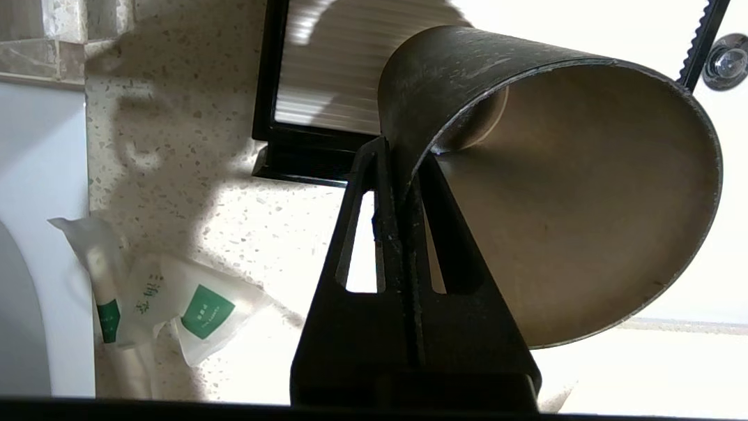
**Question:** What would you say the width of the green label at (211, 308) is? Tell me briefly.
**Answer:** A grasp on the green label at (211, 308) requires a jaw opening of about 2.4 centimeters.

